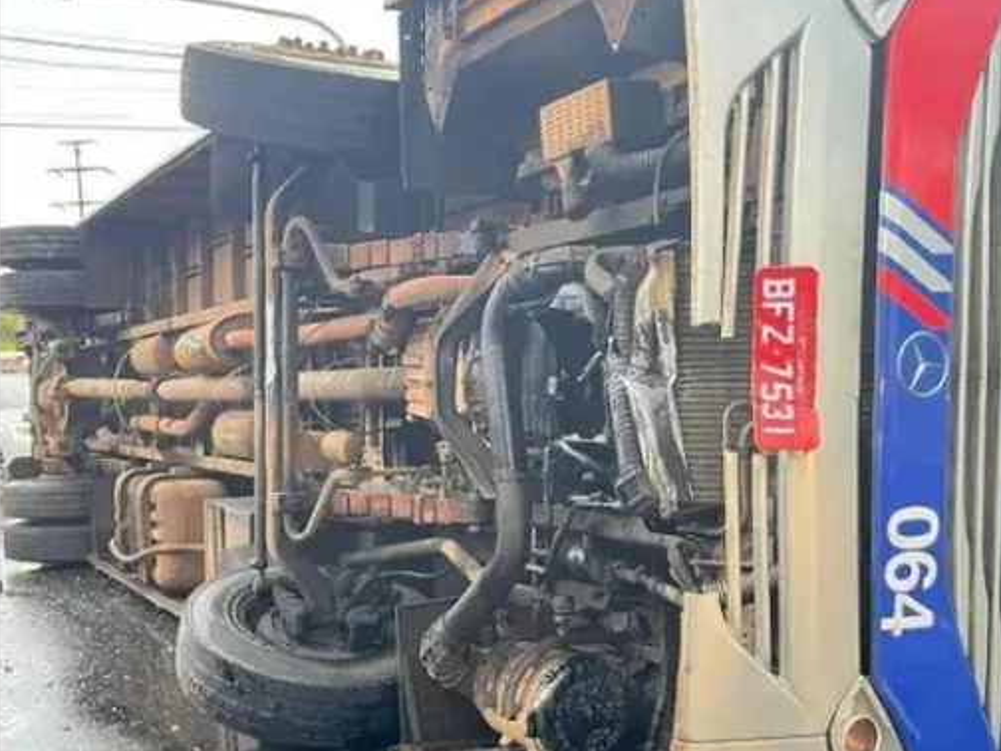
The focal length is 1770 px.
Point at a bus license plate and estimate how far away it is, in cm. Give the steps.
Pixel: (785, 360)
Endpoints: (783, 451), (785, 269)
Span in pixels = sqrt((785 - 783)^2 + (451 - 269)^2) = 182 px
Real span ≈ 38.3 cm
Distance from the camera = focal length * real span / span in pixels = 1770 * 38.3 / 182 = 372.5 cm
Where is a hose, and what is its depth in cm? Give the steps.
Pixel: (503, 477)
Endpoints: (453, 690), (531, 265)
Span in pixels = sqrt((531 - 453)^2 + (690 - 265)^2) = 432 px
Real span ≈ 108.4 cm
Distance from the camera = focal length * real span / span in pixels = 1770 * 108.4 / 432 = 444.1 cm
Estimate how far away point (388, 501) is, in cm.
509.8
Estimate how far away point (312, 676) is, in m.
4.890
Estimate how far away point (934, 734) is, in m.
3.873
